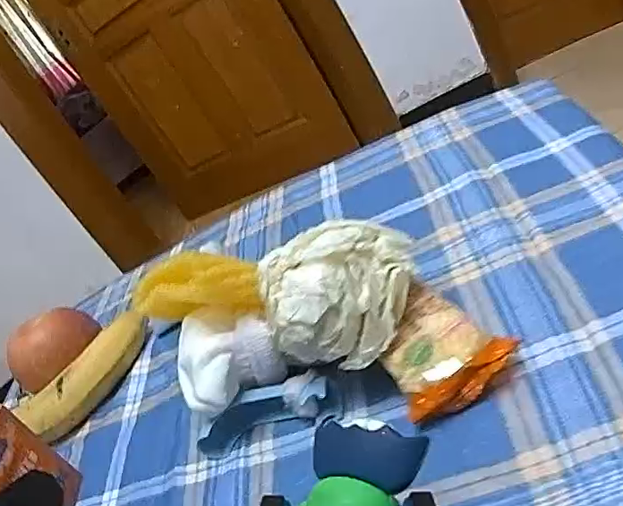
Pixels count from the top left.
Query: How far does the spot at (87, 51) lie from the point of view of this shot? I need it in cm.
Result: 182.4 cm
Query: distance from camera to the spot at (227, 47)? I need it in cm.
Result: 176.7 cm
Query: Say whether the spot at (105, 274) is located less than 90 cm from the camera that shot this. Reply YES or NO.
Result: NO
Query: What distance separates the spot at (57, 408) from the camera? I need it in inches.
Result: 12.9 in
